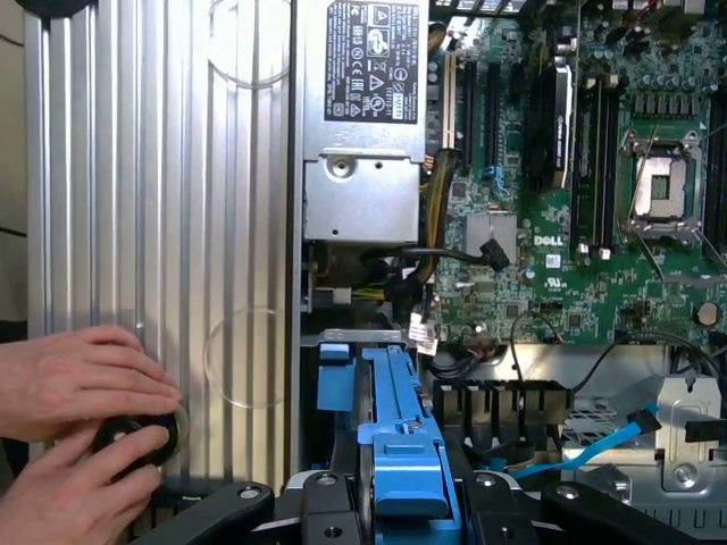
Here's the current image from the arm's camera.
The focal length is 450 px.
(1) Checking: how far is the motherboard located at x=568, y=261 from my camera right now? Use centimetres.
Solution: Roughly 40.2cm.
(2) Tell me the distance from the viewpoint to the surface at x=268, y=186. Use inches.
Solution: Roughly 16.2in.
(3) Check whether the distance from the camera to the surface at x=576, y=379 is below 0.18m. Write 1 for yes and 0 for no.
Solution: 0
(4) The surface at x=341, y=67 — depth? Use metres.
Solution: Roughly 0.239m.
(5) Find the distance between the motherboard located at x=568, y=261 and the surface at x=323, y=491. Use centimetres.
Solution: Roughly 36.8cm.
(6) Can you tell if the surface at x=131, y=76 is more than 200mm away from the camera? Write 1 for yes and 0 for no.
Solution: 1
